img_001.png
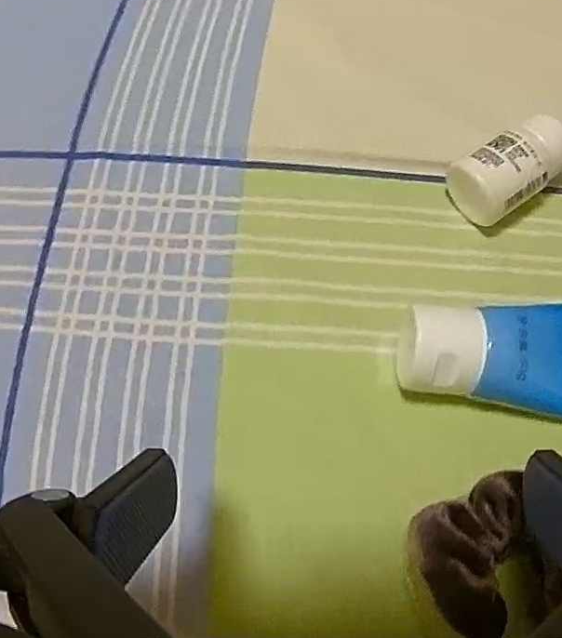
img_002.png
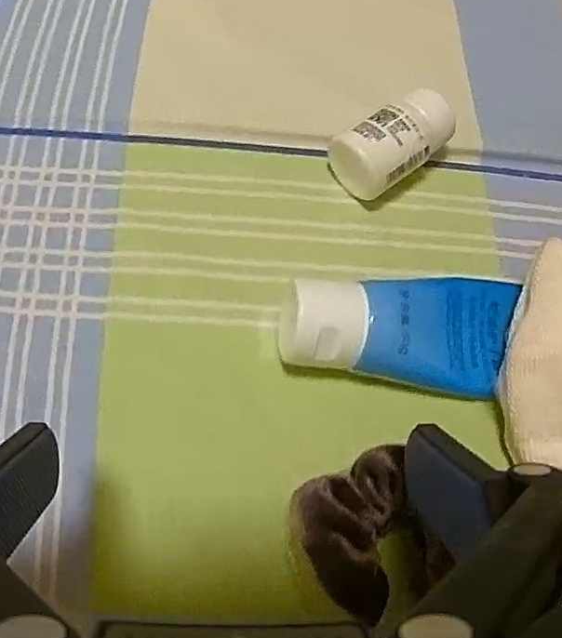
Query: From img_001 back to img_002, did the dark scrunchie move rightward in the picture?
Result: no
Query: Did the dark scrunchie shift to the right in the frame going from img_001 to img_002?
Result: no
